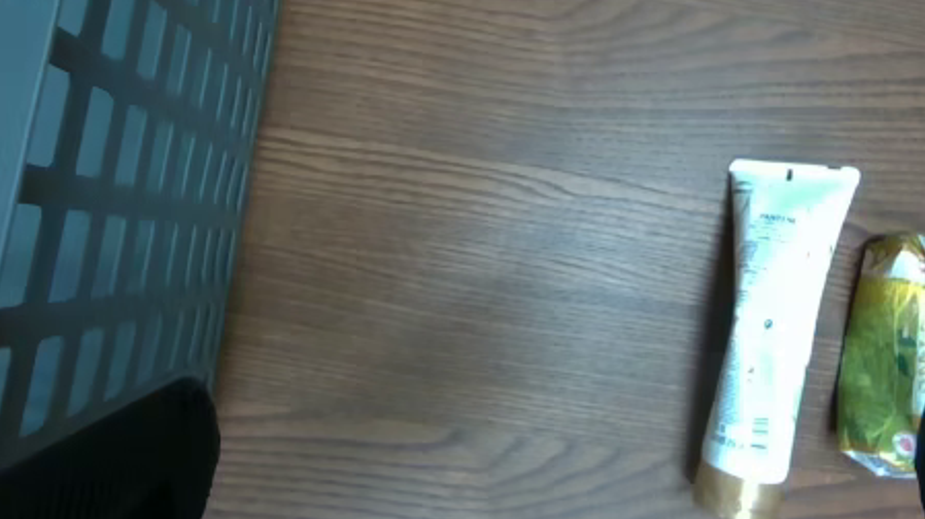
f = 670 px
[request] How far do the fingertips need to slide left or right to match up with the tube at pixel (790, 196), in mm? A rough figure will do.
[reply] 139 mm right
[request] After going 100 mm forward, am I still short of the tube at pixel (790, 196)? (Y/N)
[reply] Y
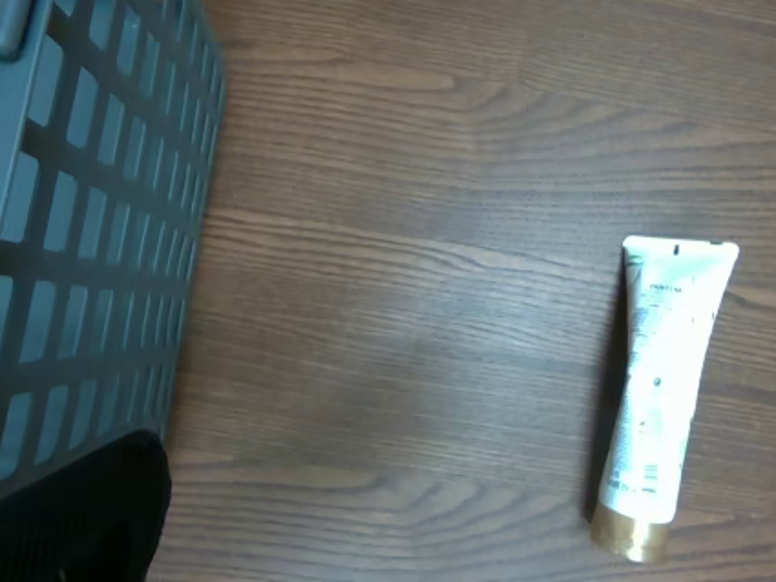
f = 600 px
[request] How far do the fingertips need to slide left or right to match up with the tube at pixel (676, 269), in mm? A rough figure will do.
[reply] 139 mm right
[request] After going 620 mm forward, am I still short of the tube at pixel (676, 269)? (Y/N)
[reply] N
